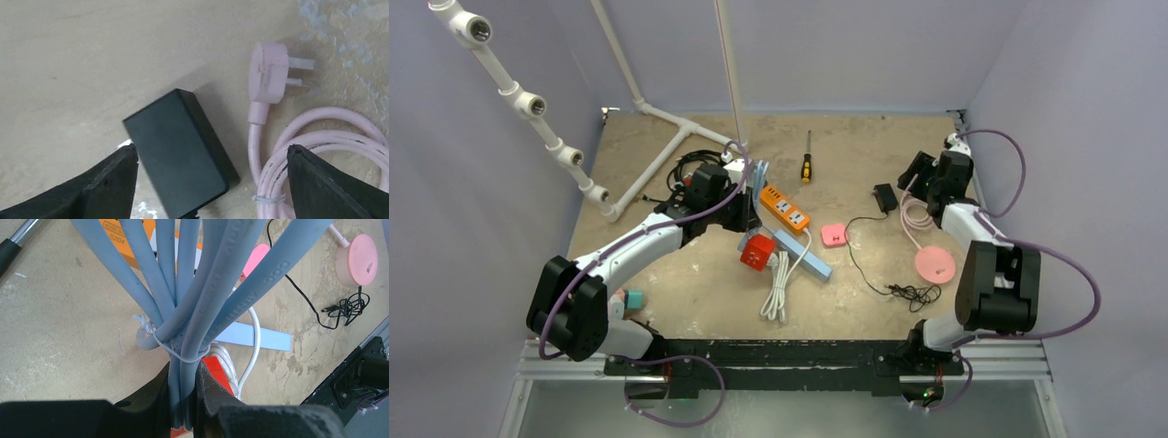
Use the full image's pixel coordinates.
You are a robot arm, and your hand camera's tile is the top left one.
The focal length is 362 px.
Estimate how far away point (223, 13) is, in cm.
25.1
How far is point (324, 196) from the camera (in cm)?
9.8
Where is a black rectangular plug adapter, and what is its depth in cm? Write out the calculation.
Position in the image: (183, 153)
Endpoints: (152, 103), (207, 204)
Size in pixels = sqrt((207 - 152)^2 + (204 - 103)^2) = 115 px
Actual size ≈ 7.0 cm
Depth = focal length * actual size / size in pixels = 362 * 7.0 / 115 = 22.0 cm
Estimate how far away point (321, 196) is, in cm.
10.1
